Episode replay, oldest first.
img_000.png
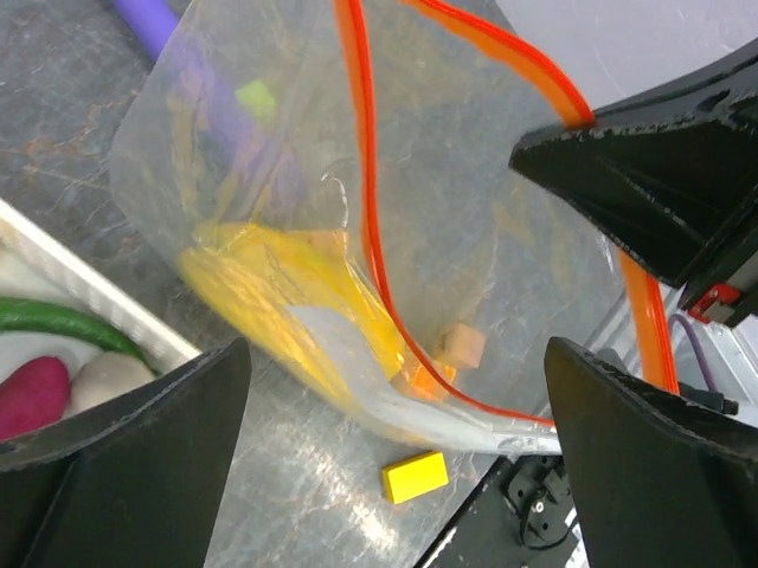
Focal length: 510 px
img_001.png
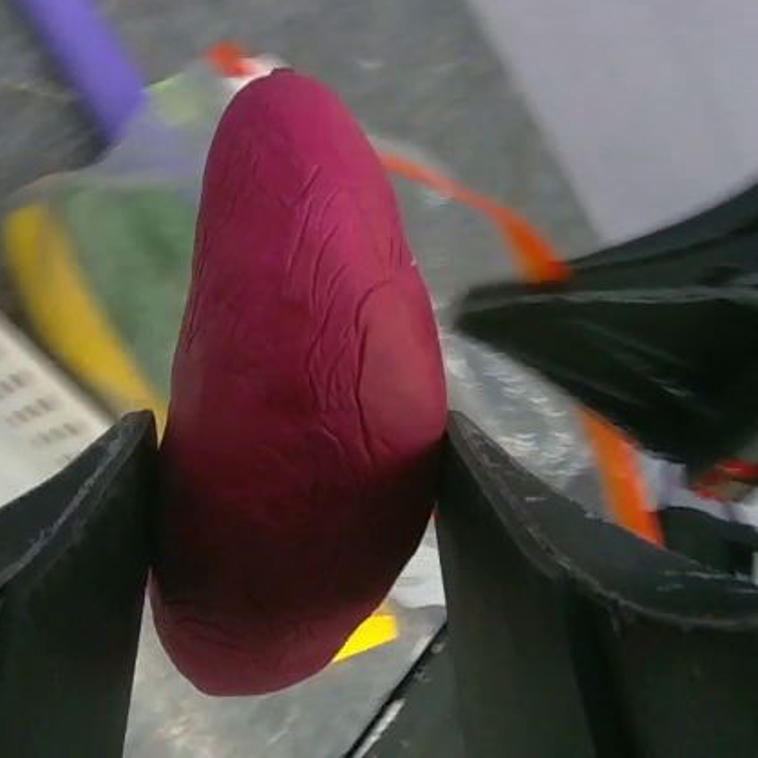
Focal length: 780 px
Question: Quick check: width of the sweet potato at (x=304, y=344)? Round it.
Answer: 0.05 meters.

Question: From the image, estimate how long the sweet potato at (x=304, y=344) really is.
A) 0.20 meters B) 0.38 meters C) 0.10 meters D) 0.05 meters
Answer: C) 0.10 meters

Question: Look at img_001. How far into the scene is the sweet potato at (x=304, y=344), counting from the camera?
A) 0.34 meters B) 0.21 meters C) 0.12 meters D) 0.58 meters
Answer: C) 0.12 meters

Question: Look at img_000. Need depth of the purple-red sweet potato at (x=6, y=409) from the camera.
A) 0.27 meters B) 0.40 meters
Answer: A) 0.27 meters

